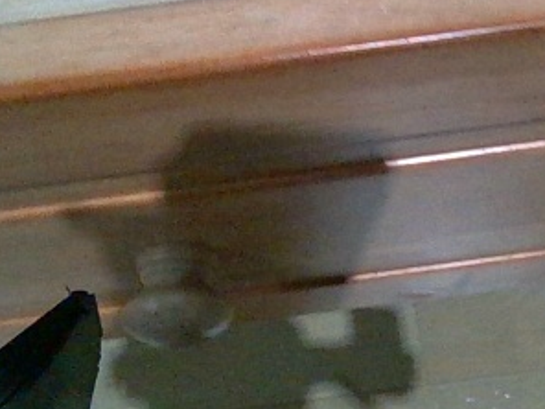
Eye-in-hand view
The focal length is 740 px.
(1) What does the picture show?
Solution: A blurry, tilted close-up of a brown wooden surface with shiny horizontal edges, a dark shadow across it, and a black object in the lower left corner.
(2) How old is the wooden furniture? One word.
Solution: Unknown
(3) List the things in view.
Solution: A brown wooden surface with horizontal edges, a rounded knob-like shape, a dark shadow, and a black pointed object.
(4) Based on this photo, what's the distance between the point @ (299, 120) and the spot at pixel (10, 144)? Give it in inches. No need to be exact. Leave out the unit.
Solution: 2
